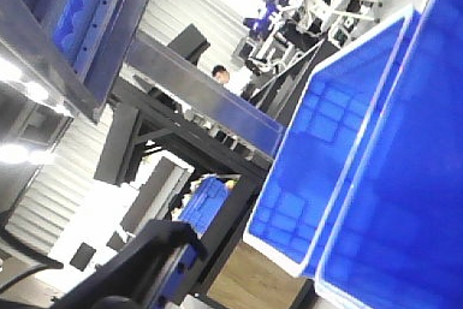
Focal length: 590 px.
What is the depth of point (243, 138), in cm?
105.5
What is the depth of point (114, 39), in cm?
93.9
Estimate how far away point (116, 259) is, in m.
0.196
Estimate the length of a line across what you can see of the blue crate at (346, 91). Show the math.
Physical size ≈ 32.2 cm
Edge pixels: (275, 261), (370, 34)
Size in pixels = √((370 - 275)² + (261 - 34)²) = 246 px
